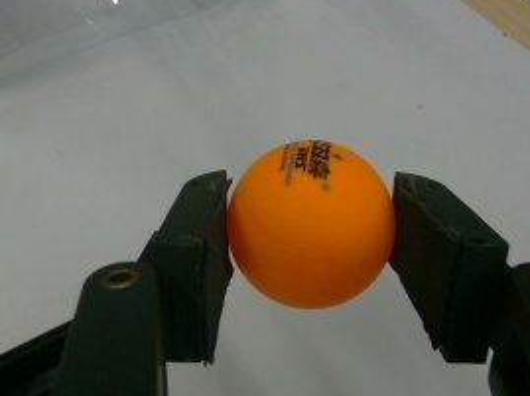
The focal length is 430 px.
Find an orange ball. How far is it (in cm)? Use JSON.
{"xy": [312, 211], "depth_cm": 7.7}
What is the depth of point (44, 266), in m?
0.180
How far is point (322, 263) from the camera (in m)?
0.079
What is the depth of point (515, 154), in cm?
24.8
